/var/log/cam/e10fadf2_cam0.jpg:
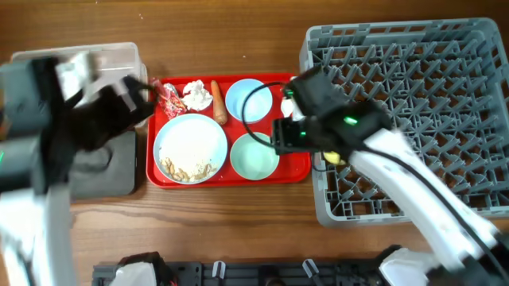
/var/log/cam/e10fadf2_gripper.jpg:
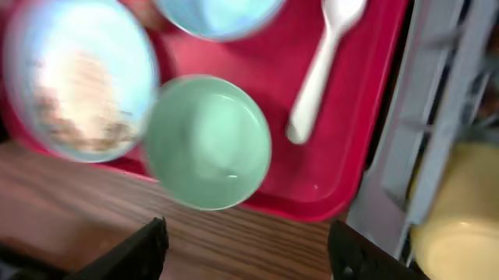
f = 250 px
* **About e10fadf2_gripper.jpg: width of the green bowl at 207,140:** 11.9 cm
